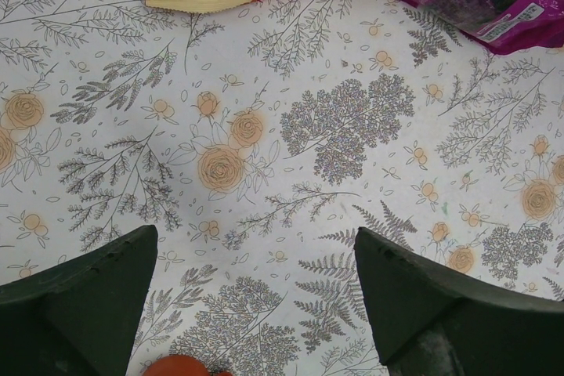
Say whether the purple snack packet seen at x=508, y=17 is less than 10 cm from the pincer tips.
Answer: no
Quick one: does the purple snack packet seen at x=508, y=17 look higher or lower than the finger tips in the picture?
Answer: higher
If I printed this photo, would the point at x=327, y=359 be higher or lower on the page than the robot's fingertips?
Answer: lower
